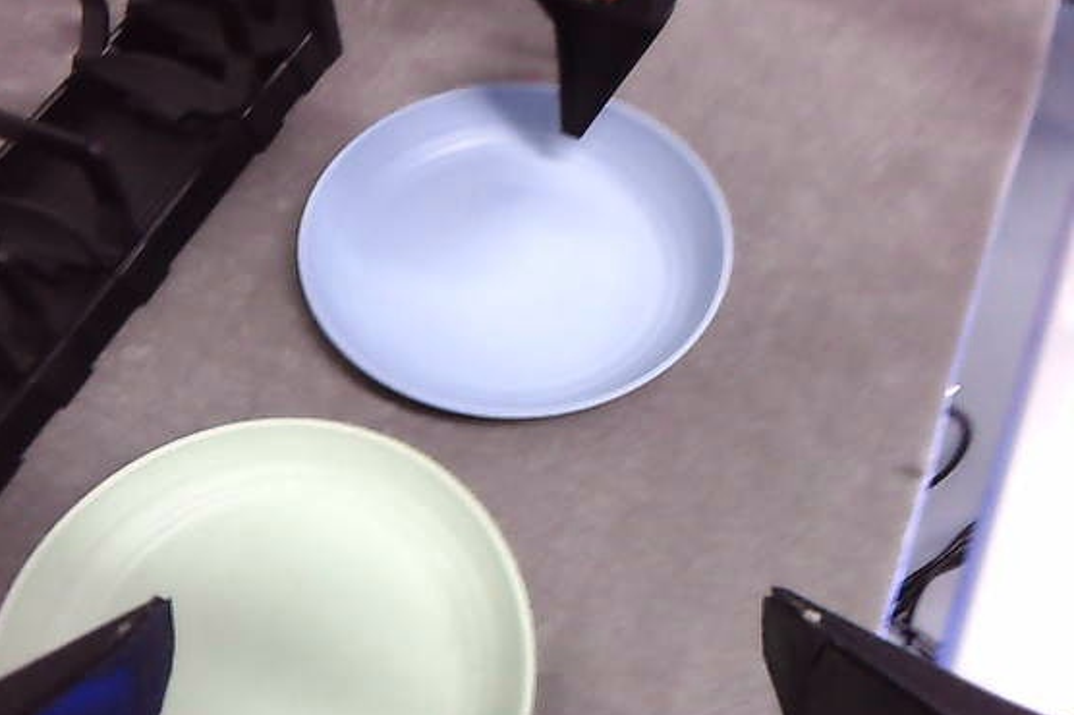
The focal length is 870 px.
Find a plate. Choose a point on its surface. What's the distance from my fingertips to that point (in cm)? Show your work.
Where the fingertips would meet: at (470, 622), depth ≈ 13.3 cm
Plate: at (508, 269), depth ≈ 42.9 cm
Forward = object depth - fingertip depth = 42.9 - 13.3 = 29.6 cm
Right of the fingertips ≈ 1.9 cm
Down from the fingertips ≈ -11.3 cm
Distance = √(forward² + right² + down²) = √(29.6² + 1.9² + (-11.3)²) = 31.7 cm
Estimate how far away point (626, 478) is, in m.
0.374
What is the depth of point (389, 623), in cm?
34.5
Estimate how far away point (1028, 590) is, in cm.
34.6
